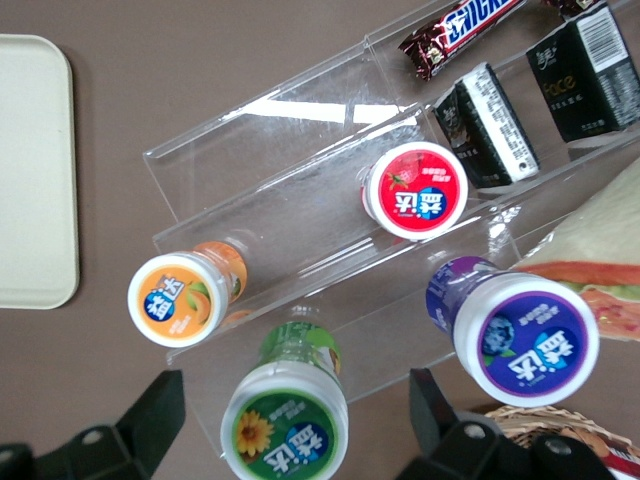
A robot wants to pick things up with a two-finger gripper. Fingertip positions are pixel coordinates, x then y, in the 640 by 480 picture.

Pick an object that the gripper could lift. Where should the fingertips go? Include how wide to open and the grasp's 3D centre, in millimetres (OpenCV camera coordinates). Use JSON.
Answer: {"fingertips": [[160, 240], [225, 340]], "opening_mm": 77, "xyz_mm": [-85, 33, 250]}

